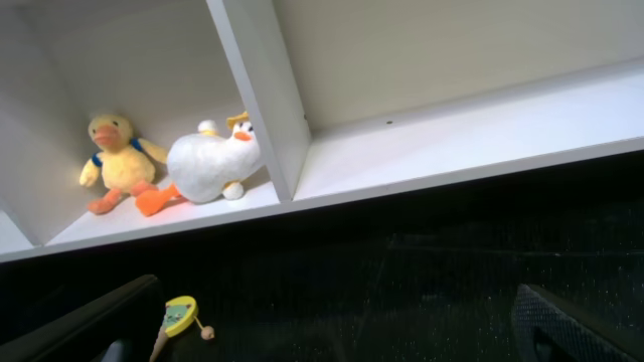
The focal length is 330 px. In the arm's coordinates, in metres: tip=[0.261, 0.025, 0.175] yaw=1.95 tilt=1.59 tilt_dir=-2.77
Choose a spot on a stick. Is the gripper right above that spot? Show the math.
Stick: at (179, 317)
Where the gripper would land: below the picture
Error right in the picture ≈ -0.196 m
Error up in the picture ≈ 0.157 m
Picture right, in the arm's axes = (cos(yaw), sin(yaw)) = (cos(1.95), sin(1.95)) = (-0.370, 0.929)
Picture up, in the arm's axes = (-sin(yaw), cos(yaw)) = (-0.929, -0.370)
Move = error right · picture right + error up · picture up = -0.196 · (-0.370, 0.929) + 0.157 · (-0.929, -0.370) = (-0.073, -0.240) m
Target = tip + move = (0.261, 0.025) + (-0.073, -0.240) = (0.188, -0.215) m
Distance to move = √((-0.073)² + (-0.240)²) = 0.251 m
Lined up (within 0.02 m)? 0.251 ≥ 0.02, so no
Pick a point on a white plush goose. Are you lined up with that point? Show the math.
White plush goose: at (209, 163)
Where the gripper would land: below the picture
Error right in the picture ≈ -0.132 m
Error up in the picture ≈ 0.234 m
Picture right, in the arm's axes = (cos(yaw), sin(yaw)) = (cos(1.95), sin(1.95)) = (-0.370, 0.929)
Picture up, in the arm's axes = (-sin(yaw), cos(yaw)) = (-0.929, -0.370)
Move = error right · picture right + error up · picture up = -0.132 · (-0.370, 0.929) + 0.234 · (-0.929, -0.370) = (-0.169, -0.209) m
Target = tip + move = (0.261, 0.025) + (-0.169, -0.209) = (0.092, -0.184) m
Distance to move = √((-0.169)² + (-0.209)²) = 0.269 m
Lined up (within 0.02 m)? 0.269 ≥ 0.02, so no
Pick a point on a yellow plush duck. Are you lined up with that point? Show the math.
Yellow plush duck: at (117, 162)
Where the gripper would land: below the picture
Error right in the picture ≈ -0.290 m
Error up in the picture ≈ 0.317 m
Picture right, in the arm's axes = (cos(yaw), sin(yaw)) = (cos(1.95), sin(1.95)) = (-0.370, 0.929)
Picture up, in the arm's axes = (-sin(yaw), cos(yaw)) = (-0.929, -0.370)
Move = error right · picture right + error up · picture up = -0.290 · (-0.370, 0.929) + 0.317 · (-0.929, -0.370) = (-0.187, -0.387) m
Target = tip + move = (0.261, 0.025) + (-0.187, -0.387) = (0.074, -0.362) m
Distance to move = √((-0.187)² + (-0.387)²) = 0.430 m
Lined up (within 0.02 m)? 0.430 ≥ 0.02, so no
